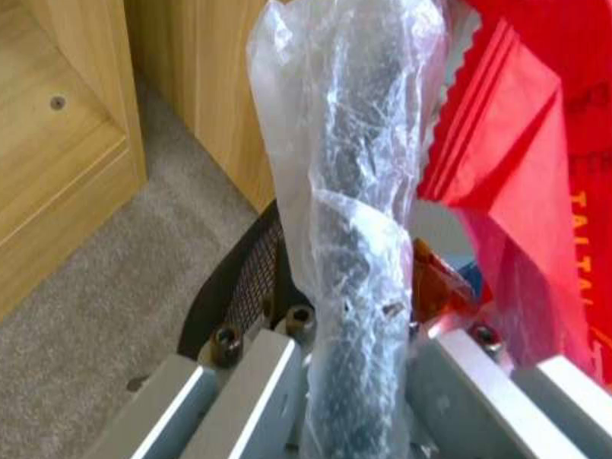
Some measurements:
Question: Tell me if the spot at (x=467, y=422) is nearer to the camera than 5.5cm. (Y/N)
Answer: N.

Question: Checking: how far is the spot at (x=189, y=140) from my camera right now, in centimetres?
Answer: The depth is 52.6cm.

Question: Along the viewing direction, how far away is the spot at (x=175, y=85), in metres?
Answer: 0.489m or so.

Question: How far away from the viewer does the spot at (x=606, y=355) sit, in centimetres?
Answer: Roughly 12.1cm.

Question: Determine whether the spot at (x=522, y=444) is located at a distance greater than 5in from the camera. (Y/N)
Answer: N.

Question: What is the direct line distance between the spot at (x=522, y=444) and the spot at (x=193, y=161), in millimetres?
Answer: Close to 503mm.

